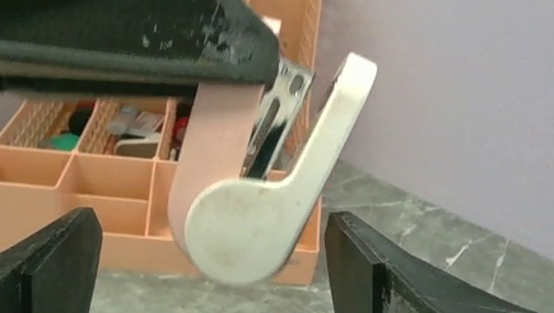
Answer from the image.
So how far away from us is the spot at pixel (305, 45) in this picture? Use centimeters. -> 69.1 centimeters
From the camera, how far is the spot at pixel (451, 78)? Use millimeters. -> 651 millimeters
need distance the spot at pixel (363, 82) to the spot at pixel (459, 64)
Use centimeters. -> 54.2 centimeters
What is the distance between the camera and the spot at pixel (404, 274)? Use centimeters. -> 9.6 centimeters
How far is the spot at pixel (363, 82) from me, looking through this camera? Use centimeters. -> 13.7 centimeters
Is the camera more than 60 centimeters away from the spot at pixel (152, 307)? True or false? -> False
